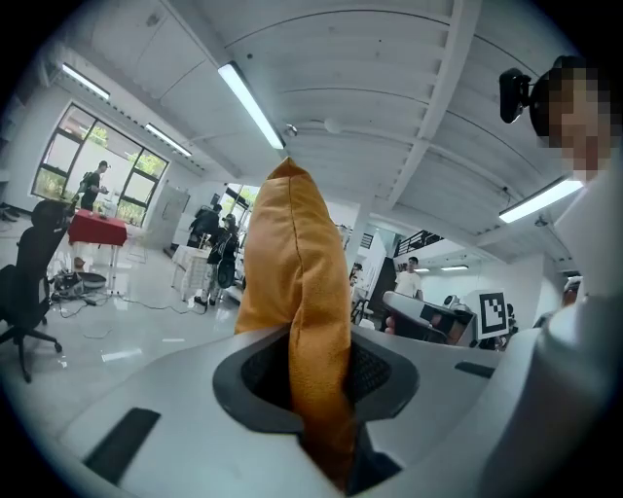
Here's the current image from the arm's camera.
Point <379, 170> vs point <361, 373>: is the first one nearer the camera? No
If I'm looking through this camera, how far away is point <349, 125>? Its depth is about 1.24 meters.
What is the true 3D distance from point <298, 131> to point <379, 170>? Around 1.30 meters.
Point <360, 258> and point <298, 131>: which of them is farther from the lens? Point <360, 258> lies farther out.
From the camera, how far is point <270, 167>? Somewhere near 2.89 meters.
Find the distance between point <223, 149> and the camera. 2.57 meters.
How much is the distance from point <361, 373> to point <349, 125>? Close to 1.84 meters.
